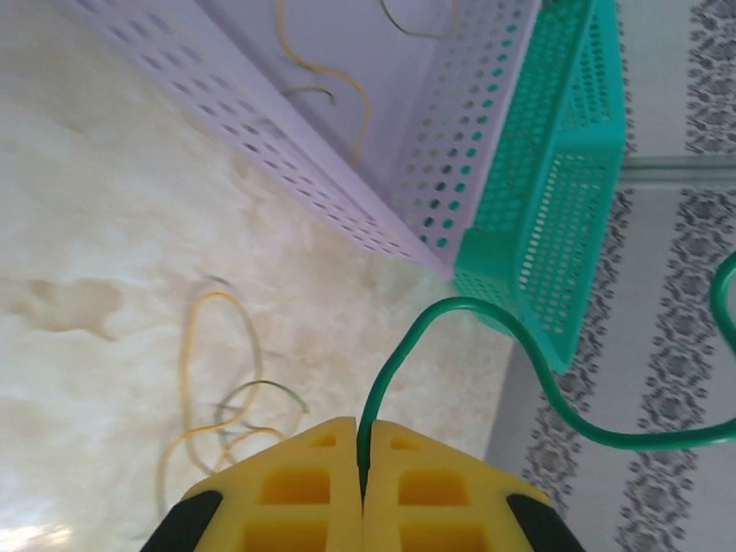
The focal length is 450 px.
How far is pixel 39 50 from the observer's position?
175 mm

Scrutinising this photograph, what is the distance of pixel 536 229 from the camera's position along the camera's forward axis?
589 millimetres

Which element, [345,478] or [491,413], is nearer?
[345,478]

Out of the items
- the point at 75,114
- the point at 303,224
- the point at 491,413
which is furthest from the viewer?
the point at 491,413

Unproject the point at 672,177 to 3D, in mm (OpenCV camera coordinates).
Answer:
(482, -158, 691)

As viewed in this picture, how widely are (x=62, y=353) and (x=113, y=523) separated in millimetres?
94

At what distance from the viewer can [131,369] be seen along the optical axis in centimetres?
22.2

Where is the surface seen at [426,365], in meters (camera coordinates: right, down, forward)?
(0.067, 0.087, 0.465)

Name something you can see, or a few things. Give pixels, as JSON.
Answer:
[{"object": "yellowish cable", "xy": [331, 73]}, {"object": "green cable", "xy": [460, 304]}]

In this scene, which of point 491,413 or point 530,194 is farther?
point 491,413

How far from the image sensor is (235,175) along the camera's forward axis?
0.25m

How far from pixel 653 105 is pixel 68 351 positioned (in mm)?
716

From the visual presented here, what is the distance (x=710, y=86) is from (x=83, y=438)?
72.6cm

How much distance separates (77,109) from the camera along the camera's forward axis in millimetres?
189

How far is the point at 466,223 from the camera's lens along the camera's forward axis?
1.012 feet

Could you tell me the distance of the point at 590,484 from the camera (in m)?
0.63

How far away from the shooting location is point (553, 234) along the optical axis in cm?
57.8

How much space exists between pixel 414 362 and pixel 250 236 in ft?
0.78
